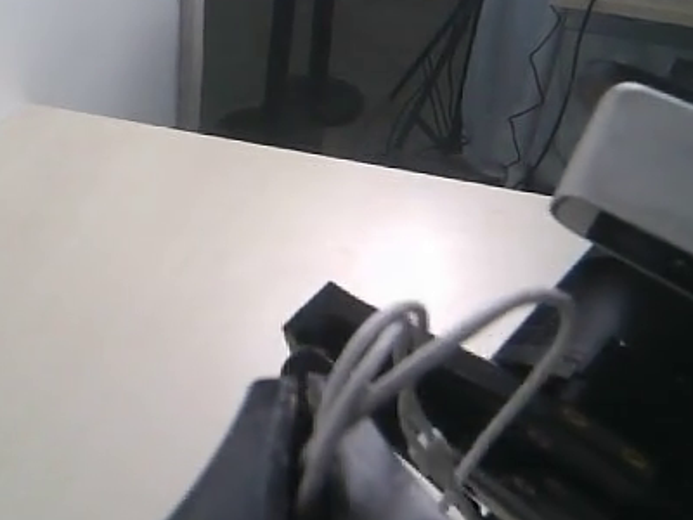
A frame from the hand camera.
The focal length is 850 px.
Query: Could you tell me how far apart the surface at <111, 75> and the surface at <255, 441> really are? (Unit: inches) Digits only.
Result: 45.8
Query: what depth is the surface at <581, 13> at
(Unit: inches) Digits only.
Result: 65.5
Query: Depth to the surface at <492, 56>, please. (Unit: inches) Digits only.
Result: 90.2
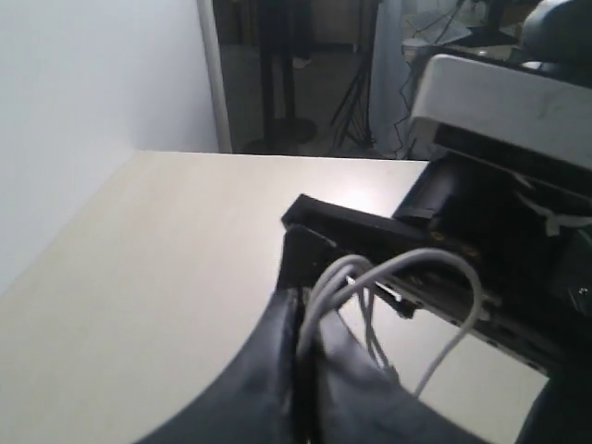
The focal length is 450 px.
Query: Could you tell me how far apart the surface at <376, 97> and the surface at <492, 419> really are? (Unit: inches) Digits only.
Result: 79.3
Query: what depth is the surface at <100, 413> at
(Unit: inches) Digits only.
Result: 18.8
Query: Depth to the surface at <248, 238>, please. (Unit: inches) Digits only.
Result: 28.2
